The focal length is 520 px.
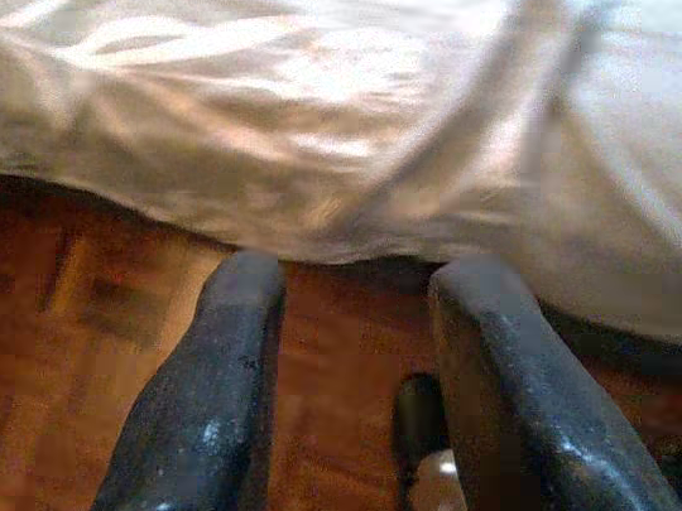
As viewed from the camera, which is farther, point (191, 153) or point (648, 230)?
point (191, 153)

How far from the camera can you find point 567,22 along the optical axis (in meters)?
0.294

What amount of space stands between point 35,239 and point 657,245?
2.761 ft

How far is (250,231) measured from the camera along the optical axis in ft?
1.360

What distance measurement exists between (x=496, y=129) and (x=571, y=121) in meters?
0.041

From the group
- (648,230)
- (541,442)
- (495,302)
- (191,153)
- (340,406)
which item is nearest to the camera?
(541,442)

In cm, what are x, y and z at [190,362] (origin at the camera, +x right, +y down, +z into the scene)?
(-2.0, 1.4, 6.6)

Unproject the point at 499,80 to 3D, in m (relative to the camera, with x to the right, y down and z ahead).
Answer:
(0.091, -0.101, 0.295)

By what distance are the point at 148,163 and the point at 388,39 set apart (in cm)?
18.6

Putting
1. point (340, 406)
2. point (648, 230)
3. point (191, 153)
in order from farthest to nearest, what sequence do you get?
point (340, 406) → point (191, 153) → point (648, 230)

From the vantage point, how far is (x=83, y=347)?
0.751 meters

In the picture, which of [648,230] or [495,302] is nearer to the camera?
[495,302]

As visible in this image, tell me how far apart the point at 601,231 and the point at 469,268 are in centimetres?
24.4

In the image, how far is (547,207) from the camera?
302 mm

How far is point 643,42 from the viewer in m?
0.293

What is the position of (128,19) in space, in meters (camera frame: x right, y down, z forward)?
(-0.143, -0.158, 0.332)

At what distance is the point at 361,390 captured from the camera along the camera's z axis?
27.37 inches

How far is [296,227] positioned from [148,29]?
0.546 feet

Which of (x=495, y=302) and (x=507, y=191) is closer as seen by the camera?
(x=495, y=302)

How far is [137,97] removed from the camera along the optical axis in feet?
1.095

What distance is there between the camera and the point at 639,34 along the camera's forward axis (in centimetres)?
29.4

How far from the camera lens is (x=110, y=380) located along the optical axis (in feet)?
2.406

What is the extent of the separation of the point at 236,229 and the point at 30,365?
553mm
